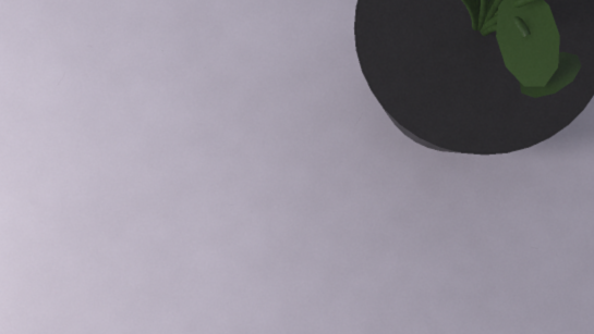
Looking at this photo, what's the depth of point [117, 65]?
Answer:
0.811 metres
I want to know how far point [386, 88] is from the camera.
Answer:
0.682 metres
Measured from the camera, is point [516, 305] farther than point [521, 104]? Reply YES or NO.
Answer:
YES
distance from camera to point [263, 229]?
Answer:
0.796 metres
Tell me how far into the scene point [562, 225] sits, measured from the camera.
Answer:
0.797 metres
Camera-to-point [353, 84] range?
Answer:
0.810 metres
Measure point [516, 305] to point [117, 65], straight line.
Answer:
0.295 metres
